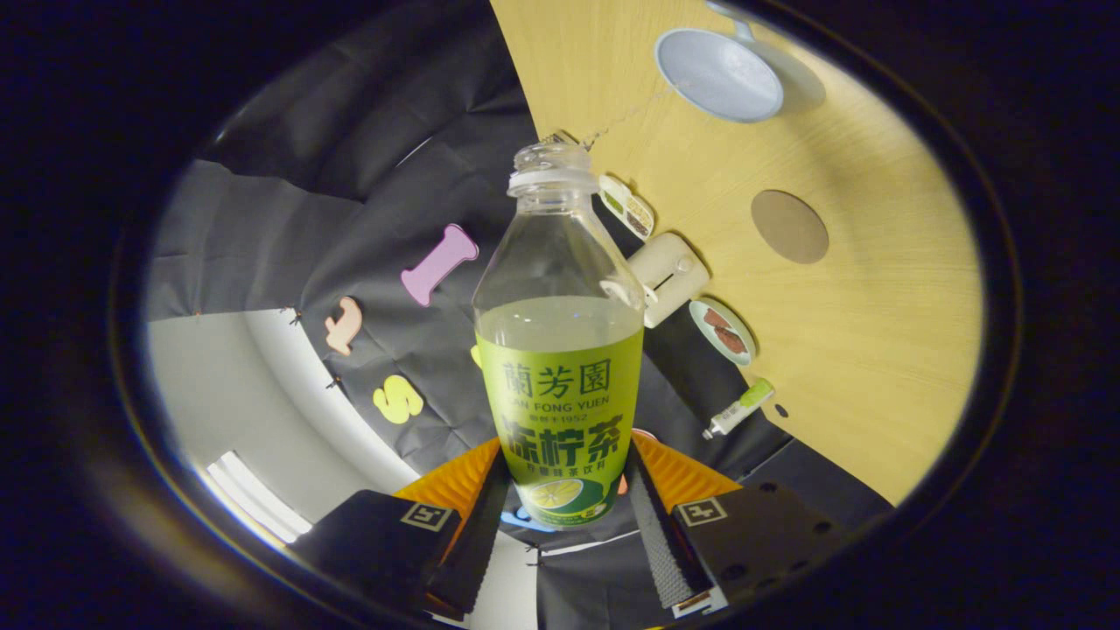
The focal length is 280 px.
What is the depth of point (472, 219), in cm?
76.0
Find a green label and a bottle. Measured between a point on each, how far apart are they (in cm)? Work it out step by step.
Green label: pixel (562, 395), depth ≈ 8.3 cm
Bottle: pixel (557, 294), depth ≈ 8.1 cm
Offset in the image plane ≈ 3.5 cm
Depth offset = 8.3 − 8.1 = 0.2 cm
Distance = √(offset in the image plane² + depth offset²) = √(3.5² + 0.2²) = 3.5 cm
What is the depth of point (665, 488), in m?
0.08
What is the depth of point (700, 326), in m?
0.70
